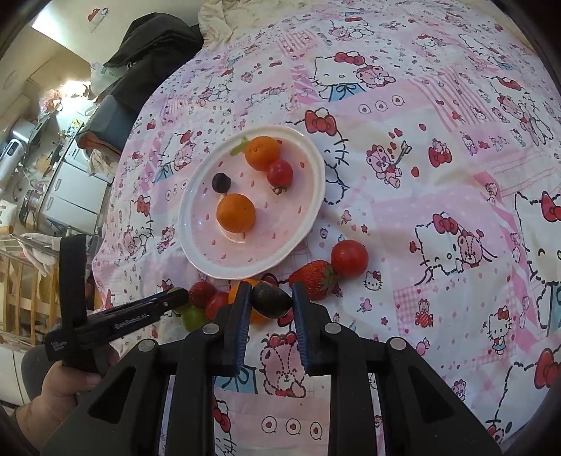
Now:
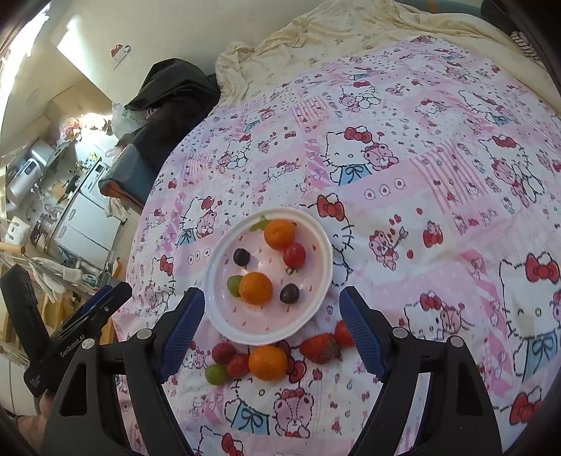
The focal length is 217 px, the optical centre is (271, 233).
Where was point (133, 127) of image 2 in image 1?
[112, 81]
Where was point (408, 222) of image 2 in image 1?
[410, 137]
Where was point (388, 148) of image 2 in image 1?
[383, 70]
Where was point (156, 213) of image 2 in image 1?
[134, 156]
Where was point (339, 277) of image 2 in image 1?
[333, 195]
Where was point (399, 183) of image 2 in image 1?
[397, 100]
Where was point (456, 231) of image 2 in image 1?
[466, 150]
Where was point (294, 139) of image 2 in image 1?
[279, 66]
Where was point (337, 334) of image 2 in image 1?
[334, 261]
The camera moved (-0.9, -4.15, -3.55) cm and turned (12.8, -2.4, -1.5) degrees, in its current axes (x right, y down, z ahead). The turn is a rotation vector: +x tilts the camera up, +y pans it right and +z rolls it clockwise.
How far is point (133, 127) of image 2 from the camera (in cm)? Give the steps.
Match in image 1: (112, 81)
Lens distortion: too large to triangulate
Depth ≈ 89.7 cm
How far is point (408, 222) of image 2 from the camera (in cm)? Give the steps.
Match in image 1: (410, 137)
Lens distortion: too large to triangulate
Depth ≈ 21.6 cm
